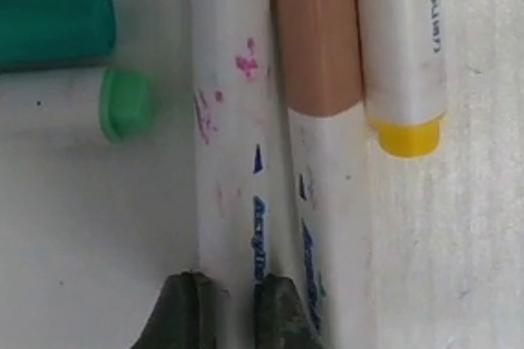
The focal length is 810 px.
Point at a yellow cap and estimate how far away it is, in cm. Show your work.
Pixel: (406, 141)
Endpoints: (378, 141), (440, 137)
Size in the image = √((440 − 378)² + (141 − 137)²) = 62 px
Real size ≈ 1.0 cm
Distance from the camera = focal length × real size / size in the image = 810 × 1.0 / 62 = 13.1 cm
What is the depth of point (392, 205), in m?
0.144
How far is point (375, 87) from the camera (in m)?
0.130
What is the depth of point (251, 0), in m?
0.124
